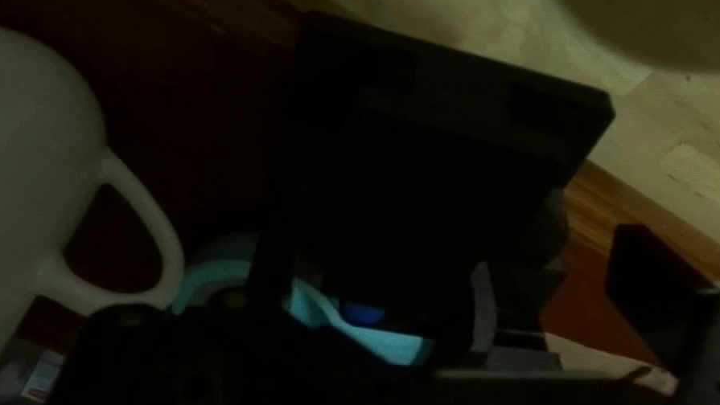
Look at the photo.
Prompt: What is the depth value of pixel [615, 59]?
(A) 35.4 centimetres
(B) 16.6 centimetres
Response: (A) 35.4 centimetres

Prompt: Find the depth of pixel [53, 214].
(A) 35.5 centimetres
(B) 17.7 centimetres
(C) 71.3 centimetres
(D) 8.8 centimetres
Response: (B) 17.7 centimetres

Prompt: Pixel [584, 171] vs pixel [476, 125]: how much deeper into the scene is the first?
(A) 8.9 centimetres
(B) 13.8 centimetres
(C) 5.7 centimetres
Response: (A) 8.9 centimetres

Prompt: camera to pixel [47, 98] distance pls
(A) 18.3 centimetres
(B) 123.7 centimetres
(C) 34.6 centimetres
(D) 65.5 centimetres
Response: (A) 18.3 centimetres

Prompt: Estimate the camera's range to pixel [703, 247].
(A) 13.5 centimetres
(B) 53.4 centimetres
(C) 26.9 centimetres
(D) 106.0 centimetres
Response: (C) 26.9 centimetres

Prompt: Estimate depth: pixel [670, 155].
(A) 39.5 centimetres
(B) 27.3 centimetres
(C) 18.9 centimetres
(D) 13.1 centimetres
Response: (A) 39.5 centimetres

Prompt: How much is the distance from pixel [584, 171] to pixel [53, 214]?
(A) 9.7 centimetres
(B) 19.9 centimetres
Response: (B) 19.9 centimetres

